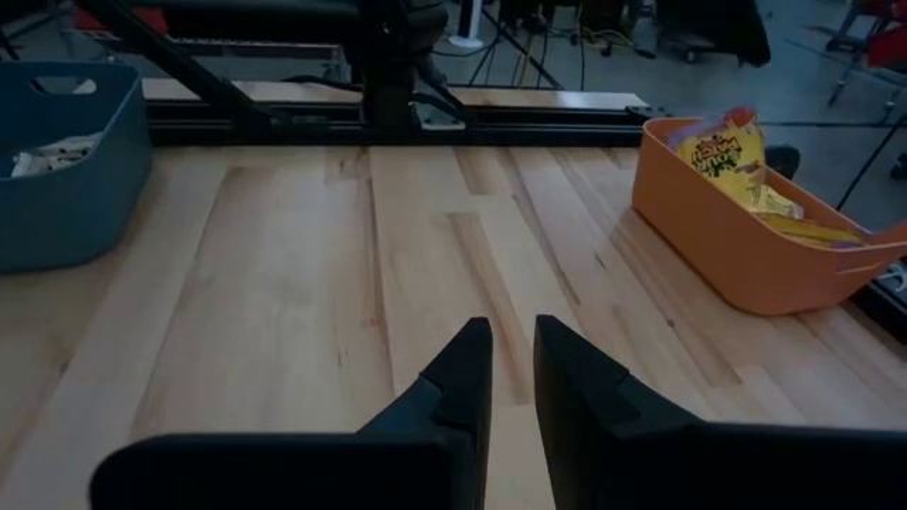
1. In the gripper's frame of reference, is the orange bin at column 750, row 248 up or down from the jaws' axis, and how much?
Go 0.053m down.
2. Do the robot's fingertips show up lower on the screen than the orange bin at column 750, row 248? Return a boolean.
True.
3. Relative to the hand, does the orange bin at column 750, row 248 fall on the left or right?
The orange bin at column 750, row 248? right.
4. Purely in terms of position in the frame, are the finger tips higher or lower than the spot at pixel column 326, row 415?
In the frame, the finger tips appear higher than the spot at pixel column 326, row 415.
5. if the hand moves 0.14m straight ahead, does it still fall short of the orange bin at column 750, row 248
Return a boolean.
true
